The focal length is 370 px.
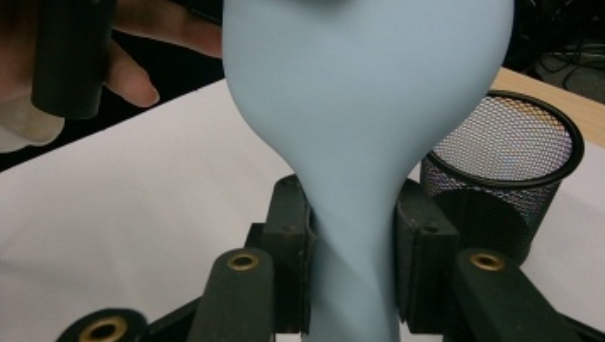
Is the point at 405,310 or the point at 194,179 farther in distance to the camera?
the point at 194,179

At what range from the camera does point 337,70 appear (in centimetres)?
7.1

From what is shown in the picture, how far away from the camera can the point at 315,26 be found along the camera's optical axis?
70 millimetres

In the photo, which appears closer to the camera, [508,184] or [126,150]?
[508,184]

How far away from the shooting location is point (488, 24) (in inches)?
2.63

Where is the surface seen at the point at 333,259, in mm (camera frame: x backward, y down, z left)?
(-86, 21, -7)

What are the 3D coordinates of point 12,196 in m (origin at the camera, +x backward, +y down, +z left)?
(-0.395, 0.027, 0.306)

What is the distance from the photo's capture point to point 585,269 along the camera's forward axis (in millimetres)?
244

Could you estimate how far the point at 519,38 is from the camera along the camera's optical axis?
5.117ft

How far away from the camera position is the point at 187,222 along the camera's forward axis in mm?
333

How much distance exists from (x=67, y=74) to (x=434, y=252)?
14.9 centimetres

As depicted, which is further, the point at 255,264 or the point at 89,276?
the point at 89,276

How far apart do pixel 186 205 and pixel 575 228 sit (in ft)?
1.065

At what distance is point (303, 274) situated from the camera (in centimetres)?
7.5

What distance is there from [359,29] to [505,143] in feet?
0.745

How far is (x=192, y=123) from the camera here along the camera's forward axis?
0.450 metres

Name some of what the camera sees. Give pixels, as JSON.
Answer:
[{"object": "black mesh cup", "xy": [502, 171]}]

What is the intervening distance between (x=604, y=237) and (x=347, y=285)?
27.3 cm
